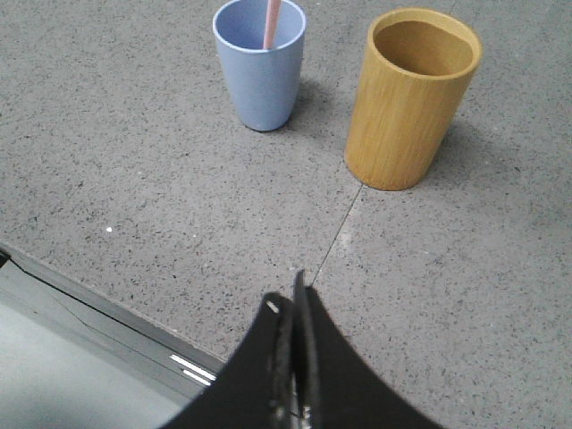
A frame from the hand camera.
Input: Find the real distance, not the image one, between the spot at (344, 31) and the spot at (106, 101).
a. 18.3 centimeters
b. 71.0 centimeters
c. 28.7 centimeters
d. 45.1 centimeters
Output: c. 28.7 centimeters
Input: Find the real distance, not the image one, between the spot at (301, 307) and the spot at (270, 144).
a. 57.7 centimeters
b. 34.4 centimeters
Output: b. 34.4 centimeters
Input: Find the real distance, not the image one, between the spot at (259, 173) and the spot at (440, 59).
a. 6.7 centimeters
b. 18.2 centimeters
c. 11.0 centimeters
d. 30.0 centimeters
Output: b. 18.2 centimeters
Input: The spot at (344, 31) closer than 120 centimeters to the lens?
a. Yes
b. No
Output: a. Yes
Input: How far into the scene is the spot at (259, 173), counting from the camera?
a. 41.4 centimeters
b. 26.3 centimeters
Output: a. 41.4 centimeters
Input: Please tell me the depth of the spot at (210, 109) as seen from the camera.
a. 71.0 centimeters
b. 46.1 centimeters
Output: b. 46.1 centimeters
